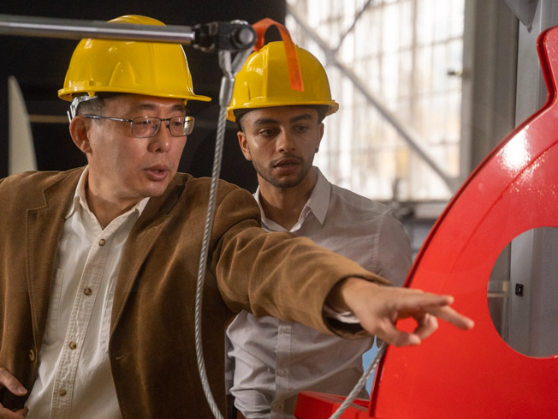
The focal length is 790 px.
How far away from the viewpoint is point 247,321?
5.14ft

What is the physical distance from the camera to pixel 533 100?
1.76m

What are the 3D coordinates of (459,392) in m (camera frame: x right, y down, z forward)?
(0.29, 0.29, 1.27)

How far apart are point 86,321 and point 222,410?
31 cm

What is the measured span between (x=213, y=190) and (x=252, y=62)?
0.46 metres

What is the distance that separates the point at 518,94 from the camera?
178 cm

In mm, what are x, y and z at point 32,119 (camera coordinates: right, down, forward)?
(-468, -171, 1494)

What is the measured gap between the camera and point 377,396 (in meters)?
1.23

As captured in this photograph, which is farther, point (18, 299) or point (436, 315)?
point (18, 299)

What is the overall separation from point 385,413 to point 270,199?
0.47 m

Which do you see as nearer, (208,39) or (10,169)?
(208,39)

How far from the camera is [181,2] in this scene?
1550 millimetres

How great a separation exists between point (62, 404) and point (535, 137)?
990 millimetres

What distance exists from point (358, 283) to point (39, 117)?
74 centimetres

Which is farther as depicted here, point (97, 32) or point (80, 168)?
point (80, 168)

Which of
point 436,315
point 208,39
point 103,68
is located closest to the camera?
point 436,315

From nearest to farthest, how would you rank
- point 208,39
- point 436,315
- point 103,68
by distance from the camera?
point 436,315, point 208,39, point 103,68

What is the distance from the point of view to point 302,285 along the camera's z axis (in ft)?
3.77

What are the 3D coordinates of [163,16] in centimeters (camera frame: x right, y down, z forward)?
(-23, -37, 154)

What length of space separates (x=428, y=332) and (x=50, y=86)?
0.89 meters

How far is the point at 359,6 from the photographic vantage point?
165cm

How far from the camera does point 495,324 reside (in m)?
1.90

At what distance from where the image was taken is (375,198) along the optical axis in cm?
154
